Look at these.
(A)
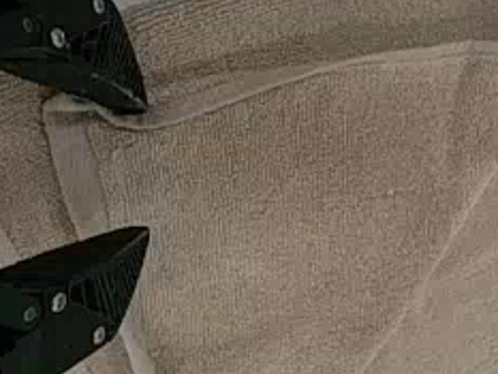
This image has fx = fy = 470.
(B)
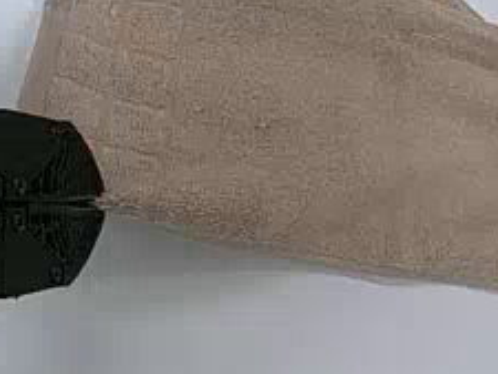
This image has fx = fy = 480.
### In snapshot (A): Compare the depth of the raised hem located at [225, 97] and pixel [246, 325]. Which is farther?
pixel [246, 325]

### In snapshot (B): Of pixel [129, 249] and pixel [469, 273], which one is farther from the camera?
pixel [469, 273]

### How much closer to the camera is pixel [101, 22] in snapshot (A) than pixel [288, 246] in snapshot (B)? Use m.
0.103

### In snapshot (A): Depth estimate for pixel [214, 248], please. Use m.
0.240

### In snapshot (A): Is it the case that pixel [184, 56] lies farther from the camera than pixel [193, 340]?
No.

